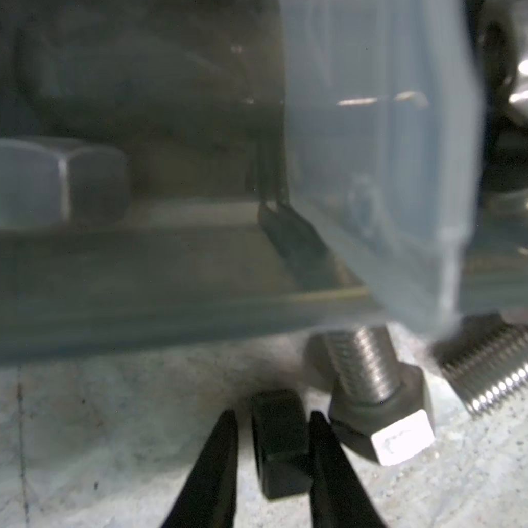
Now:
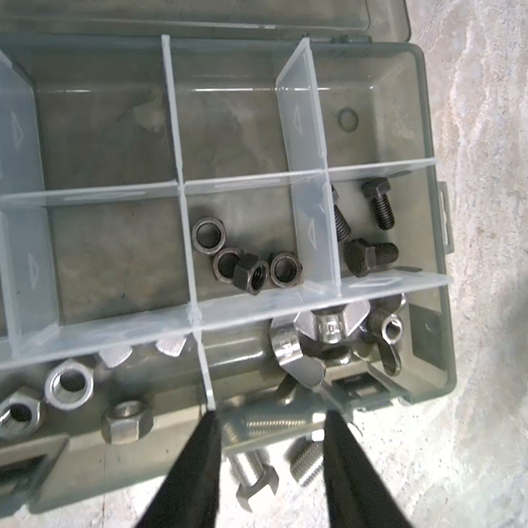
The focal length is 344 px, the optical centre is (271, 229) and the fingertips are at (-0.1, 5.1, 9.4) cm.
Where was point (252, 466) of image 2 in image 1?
[380, 361]
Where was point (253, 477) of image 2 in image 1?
[383, 384]
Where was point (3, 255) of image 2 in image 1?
out of view
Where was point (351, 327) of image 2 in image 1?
out of view
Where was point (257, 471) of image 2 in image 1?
[389, 372]
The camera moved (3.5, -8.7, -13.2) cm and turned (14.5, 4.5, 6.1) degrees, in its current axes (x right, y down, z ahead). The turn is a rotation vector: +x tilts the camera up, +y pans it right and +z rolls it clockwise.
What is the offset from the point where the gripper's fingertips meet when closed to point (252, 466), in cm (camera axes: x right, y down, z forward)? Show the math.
In image 1: (380, 361)
Lens distortion: small
Without the rotation = (380, 361) rotated by (-14.5, -4.5, -6.1) degrees = (383, 456)
Shift in x = 383 - 252 = 131 px
Pixels from centre = 383 - 271 = 112 px
Depth = (focal length * move right - pixels from centre * move ahead) / shift = (344 * 3.5 - 112 * (-13.2)) / 131 = (1204 - (-1478.4)) / 131 = 2682.4 / 131 = 20.5 cm
Right of the camera: about -1.1 cm
Down from the camera: about 13.2 cm
From the fingertips = (right, down, depth) - fingertips = (-1.1, 13.2, 20.5) - (-0.1, 5.1, 9.4) = (-1.0, 8.1, 11.1) cm
Between the fingers? no
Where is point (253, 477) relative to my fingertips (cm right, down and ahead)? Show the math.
In image 1: (383, 384)
Lens distortion: small
Without the rotation = (383, 384) rotated by (-14.5, -4.5, -6.1) degrees = (392, 484)
Shift in x = 392 - 253 = 139 px
Pixels from centre = 392 - 271 = 121 px
Depth = (focal length * move right - pixels from centre * move ahead) / shift = (344 * 3.5 - 121 * (-13.2)) / 139 = (1204 - (-1597.2)) / 139 = 2801.2 / 139 = 20.2 cm
Right of the camera: about -1.0 cm
Down from the camera: about 13.6 cm
From the fingertips = (right, down, depth) - fingertips = (-1.0, 13.6, 20.2) - (-0.1, 5.1, 9.4) = (-0.9, 8.5, 10.8) cm
Between the fingers? no
